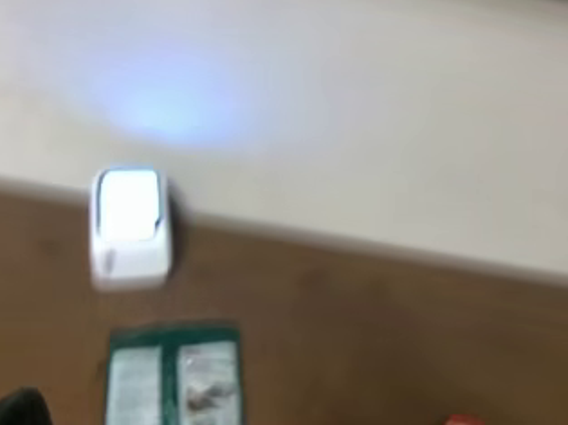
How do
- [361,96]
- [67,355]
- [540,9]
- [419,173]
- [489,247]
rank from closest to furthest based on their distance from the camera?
[540,9]
[67,355]
[361,96]
[419,173]
[489,247]

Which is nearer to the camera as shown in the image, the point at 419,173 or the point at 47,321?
the point at 47,321

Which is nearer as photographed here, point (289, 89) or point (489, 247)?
point (289, 89)

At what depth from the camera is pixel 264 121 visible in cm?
74.0

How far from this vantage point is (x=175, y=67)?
0.712 meters

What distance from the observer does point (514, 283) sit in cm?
81.2

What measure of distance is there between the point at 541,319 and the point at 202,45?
55.9 centimetres

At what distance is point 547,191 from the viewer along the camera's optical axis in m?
0.740

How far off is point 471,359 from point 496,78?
33.9cm

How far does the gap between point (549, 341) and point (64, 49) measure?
0.705 m

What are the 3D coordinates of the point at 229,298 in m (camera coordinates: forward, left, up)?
(0.739, 0.065, -0.107)

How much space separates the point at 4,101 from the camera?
0.779 meters

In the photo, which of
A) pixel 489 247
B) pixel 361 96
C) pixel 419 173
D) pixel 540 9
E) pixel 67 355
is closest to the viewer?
pixel 540 9

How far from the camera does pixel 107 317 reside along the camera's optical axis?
0.696 metres

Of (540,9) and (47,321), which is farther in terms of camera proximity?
(47,321)

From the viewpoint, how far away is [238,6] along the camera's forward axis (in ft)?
2.145

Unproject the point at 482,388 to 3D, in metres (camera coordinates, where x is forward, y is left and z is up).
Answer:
(0.667, -0.234, -0.206)

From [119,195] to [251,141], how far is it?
0.577 ft

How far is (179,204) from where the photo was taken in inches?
33.13

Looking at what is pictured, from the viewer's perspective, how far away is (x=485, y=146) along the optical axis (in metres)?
0.714

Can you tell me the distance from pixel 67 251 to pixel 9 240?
75 millimetres

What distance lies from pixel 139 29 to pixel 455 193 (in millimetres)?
440

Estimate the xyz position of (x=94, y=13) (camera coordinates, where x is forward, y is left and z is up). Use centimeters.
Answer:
(68.6, 21.3, 22.7)
